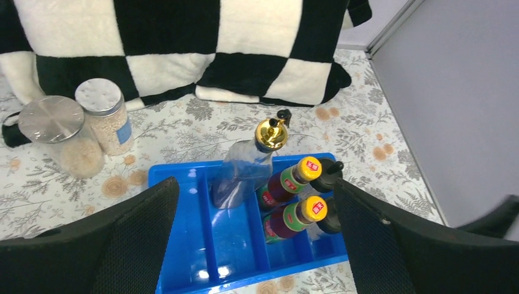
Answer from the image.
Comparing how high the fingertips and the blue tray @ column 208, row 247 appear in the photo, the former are higher.
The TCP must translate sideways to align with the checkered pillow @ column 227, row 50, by 5.7 cm to the left.
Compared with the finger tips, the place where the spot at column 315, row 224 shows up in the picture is lower.
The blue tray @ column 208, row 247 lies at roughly 44.2 cm from the camera.
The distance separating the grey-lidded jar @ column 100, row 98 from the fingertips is 32.0 cm.
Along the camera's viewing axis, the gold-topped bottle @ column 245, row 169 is 33.5 cm out.
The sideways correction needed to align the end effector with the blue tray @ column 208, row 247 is 8.6 cm to the left.
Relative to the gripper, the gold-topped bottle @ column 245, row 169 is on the left.
